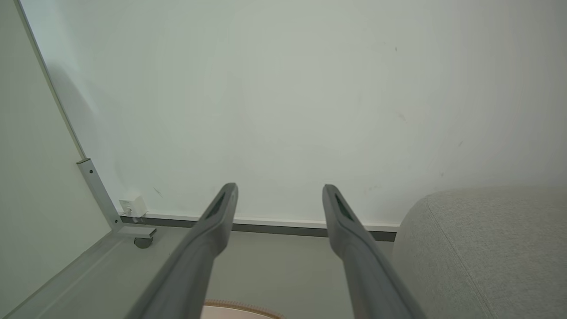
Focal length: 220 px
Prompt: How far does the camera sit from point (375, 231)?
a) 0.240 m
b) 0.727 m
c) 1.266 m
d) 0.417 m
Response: b)

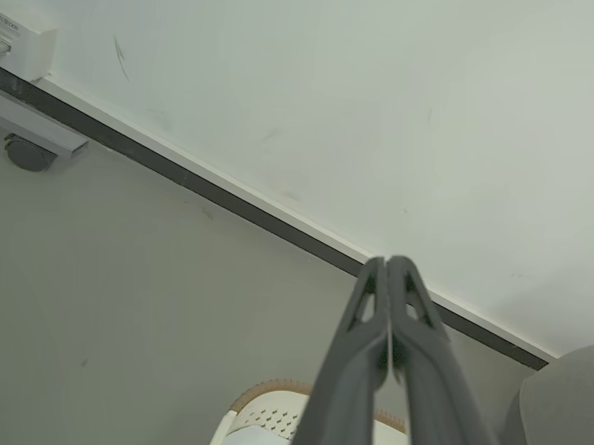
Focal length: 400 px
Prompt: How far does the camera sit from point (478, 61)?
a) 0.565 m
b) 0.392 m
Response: a)

